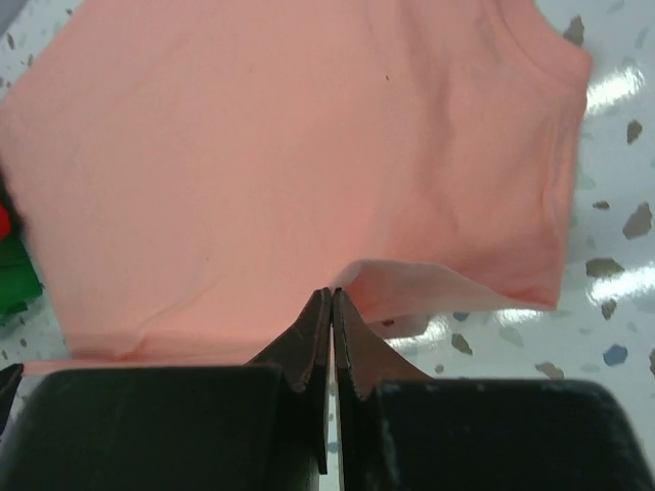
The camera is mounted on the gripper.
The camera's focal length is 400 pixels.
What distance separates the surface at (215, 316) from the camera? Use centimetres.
~41.9 centimetres

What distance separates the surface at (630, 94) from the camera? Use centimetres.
~23.3 centimetres

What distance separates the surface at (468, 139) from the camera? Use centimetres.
~27.8 centimetres

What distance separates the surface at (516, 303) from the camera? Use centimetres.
~27.1 centimetres

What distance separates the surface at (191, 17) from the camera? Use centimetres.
~36.7 centimetres

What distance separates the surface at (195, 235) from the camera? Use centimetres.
~41.2 centimetres

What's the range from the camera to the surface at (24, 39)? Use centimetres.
~48.9 centimetres

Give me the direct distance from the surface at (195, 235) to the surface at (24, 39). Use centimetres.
~35.1 centimetres

